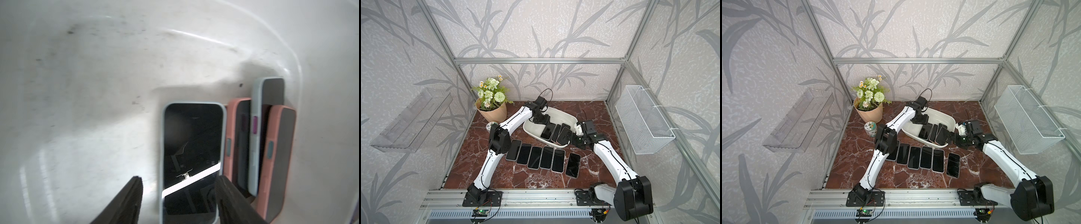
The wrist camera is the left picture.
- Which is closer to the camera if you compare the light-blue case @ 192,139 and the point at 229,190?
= point at 229,190
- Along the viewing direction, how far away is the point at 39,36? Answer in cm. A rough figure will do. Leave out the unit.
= 11
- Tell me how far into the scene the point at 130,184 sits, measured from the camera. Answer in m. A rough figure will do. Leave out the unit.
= 0.08
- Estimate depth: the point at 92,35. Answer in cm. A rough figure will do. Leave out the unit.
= 12
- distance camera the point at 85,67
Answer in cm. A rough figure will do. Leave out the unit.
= 12
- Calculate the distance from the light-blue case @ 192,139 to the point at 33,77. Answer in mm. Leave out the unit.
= 158
